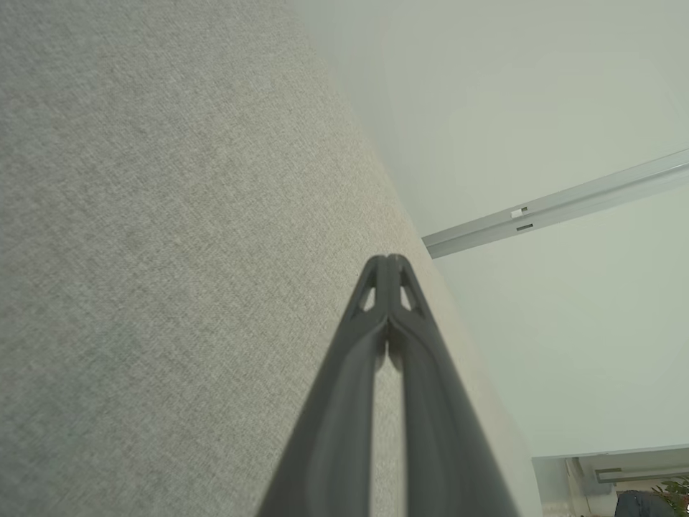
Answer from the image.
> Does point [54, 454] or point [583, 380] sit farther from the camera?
point [583, 380]
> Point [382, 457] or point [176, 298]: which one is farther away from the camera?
point [382, 457]
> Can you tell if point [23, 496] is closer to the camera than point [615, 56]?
yes
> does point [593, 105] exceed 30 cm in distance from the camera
yes
